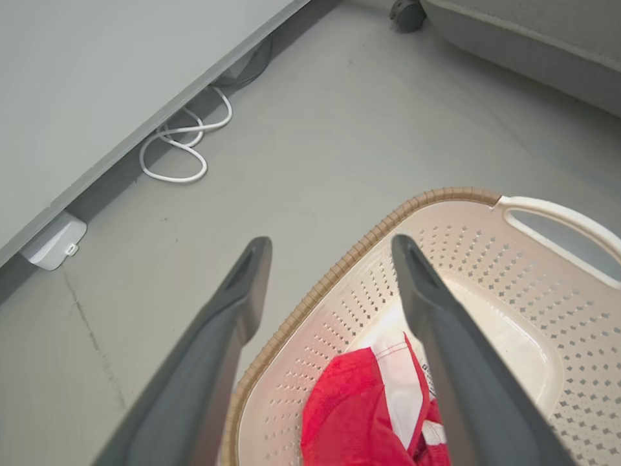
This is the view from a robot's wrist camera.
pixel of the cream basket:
(573, 336)
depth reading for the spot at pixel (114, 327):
46.6 centimeters
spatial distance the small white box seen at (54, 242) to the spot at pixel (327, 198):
44.3 centimeters
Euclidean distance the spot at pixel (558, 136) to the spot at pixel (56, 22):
65.0 centimeters
